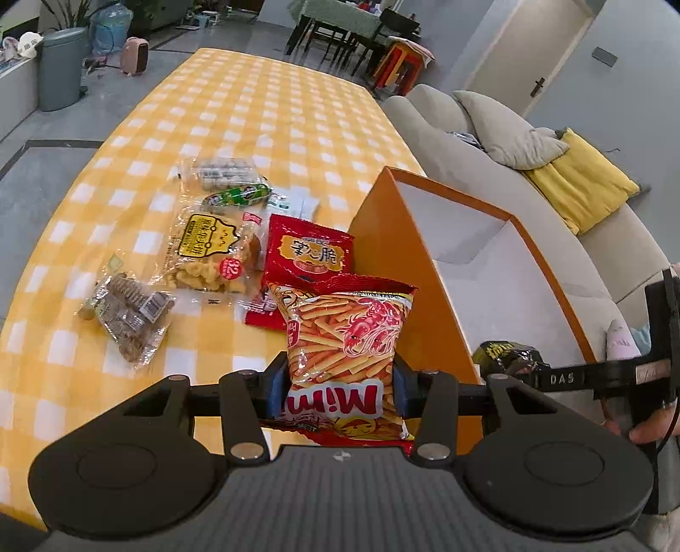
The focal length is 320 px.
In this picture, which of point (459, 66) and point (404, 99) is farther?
point (459, 66)

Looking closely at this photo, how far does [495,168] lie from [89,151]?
1478 millimetres

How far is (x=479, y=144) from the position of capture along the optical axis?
3.468 feet

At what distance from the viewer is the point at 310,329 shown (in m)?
0.121

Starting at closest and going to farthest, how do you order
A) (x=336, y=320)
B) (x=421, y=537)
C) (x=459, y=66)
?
(x=421, y=537)
(x=336, y=320)
(x=459, y=66)

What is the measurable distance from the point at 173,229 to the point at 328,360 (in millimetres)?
260

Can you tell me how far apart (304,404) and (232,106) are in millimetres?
589

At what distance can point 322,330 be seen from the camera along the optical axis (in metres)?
0.121

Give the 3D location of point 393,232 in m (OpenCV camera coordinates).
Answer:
(0.045, -0.045, 0.269)

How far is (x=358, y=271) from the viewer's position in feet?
1.058

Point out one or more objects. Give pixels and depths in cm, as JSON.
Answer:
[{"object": "black packet", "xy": [505, 359], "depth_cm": 29.1}, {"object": "orange box", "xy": [394, 237], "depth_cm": 26.8}, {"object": "red packet", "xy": [307, 253], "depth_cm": 30.1}, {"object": "green sausage", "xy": [238, 196], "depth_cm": 33.1}, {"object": "orange Mimi shrimp-stick bag", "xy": [344, 339], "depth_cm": 11.9}, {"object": "grey sofa", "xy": [453, 157], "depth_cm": 88.2}]

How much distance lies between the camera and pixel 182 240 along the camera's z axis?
258mm

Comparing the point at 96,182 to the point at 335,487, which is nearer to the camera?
the point at 335,487

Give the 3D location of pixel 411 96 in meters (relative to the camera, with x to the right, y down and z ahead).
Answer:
(0.300, -0.804, 1.170)

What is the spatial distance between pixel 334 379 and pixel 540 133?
153.7 cm

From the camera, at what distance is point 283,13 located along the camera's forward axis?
3.435 metres

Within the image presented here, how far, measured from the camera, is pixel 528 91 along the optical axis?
7.434 ft

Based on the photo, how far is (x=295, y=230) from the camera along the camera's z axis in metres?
0.313
